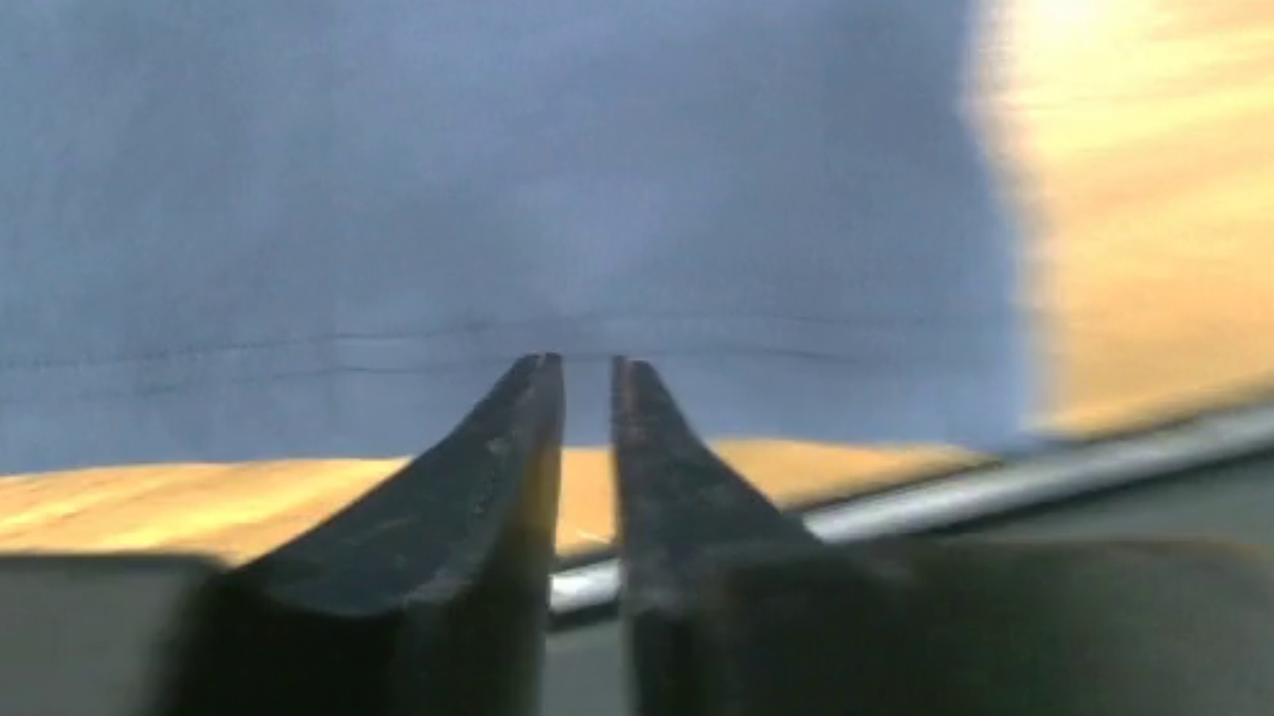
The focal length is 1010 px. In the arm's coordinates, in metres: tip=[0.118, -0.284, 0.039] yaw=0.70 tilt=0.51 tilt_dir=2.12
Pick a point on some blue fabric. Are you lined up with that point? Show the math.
Blue fabric: at (328, 24)
Spot straight below the gripper: (576, 288)
Offset right in the image ≈ -0.039 m
Offset up in the image ≈ 0.047 m
Image right, in the arm's axes = (cos(yaw), sin(yaw)) = (cos(0.70), sin(0.70)) = (0.765, 0.644)
Image up, in the arm's axes = (-sin(yaw), cos(yaw)) = (-0.644, 0.765)
Move = offset right * image right + offset up * image up = -0.039 * (0.765, 0.644) + 0.047 * (-0.644, 0.765) = (-0.060, 0.011) m
Goal = tip + move = (0.118, -0.284) + (-0.060, 0.011) = (0.058, -0.273) m
Length of the move = sqrt((-0.060)^2 + 0.011^2) = 0.061 m
Lined up (within 0.02 m)? 0.061 >= 0.02, so no
